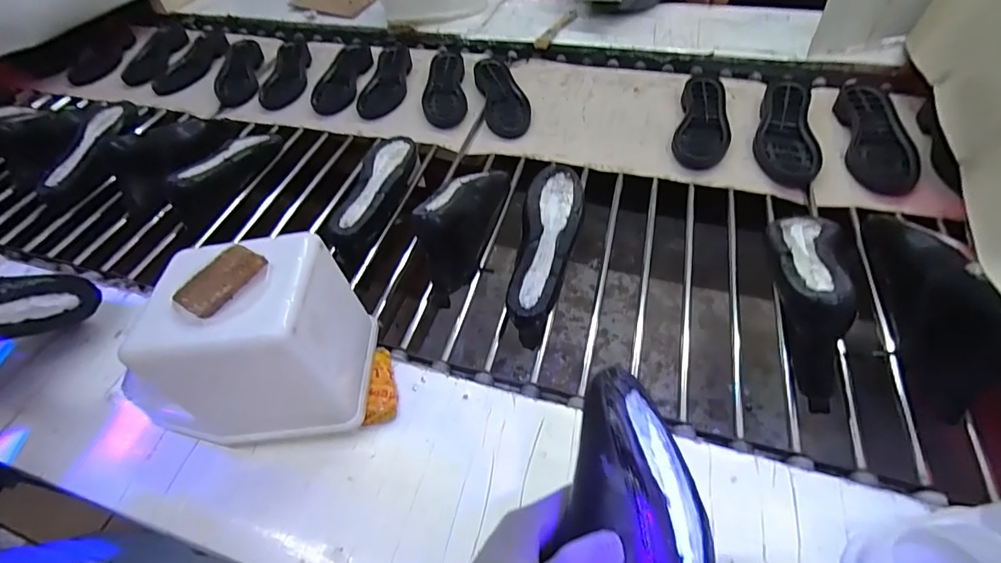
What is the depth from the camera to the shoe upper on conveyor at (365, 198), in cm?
74.5
